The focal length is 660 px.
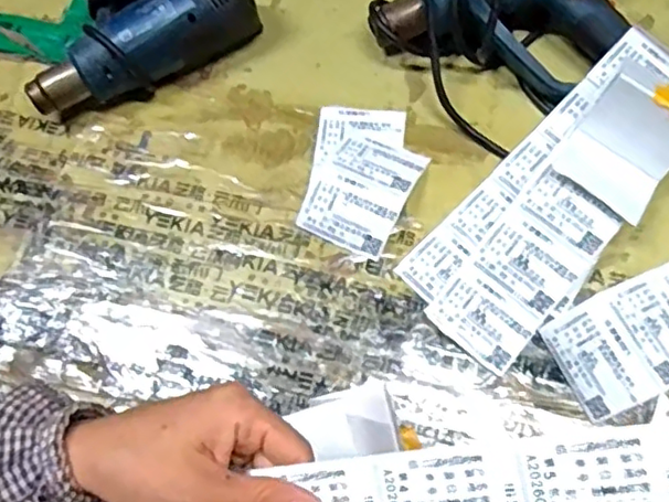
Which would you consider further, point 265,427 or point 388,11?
point 388,11

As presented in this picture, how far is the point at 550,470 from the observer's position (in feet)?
0.896

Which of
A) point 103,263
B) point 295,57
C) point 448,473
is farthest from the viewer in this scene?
point 295,57

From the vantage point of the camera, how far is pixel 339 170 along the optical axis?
1.928ft

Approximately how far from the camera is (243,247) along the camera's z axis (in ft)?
1.968

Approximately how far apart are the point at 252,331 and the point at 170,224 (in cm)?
13.1

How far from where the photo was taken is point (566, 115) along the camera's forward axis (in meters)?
0.600

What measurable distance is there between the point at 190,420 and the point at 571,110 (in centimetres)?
45.7

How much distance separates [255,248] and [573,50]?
375mm

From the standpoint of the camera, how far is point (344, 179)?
1.922 feet

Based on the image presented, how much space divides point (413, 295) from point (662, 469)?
0.321m

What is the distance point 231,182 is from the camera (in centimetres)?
62.2

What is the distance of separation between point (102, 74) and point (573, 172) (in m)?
0.439

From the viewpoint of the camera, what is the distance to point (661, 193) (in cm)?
59.3

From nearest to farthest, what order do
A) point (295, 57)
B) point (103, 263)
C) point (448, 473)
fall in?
point (448, 473), point (103, 263), point (295, 57)

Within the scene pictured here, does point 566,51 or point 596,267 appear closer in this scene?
point 596,267

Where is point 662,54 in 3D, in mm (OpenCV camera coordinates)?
(299, -179, 598)

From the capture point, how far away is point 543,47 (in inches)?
26.00

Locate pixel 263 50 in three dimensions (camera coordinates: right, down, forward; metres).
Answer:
(-0.074, -0.208, 0.682)

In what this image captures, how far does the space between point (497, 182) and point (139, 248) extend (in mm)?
332

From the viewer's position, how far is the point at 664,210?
23.04 inches

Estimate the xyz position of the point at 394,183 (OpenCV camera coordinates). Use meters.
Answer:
(0.053, -0.060, 0.586)
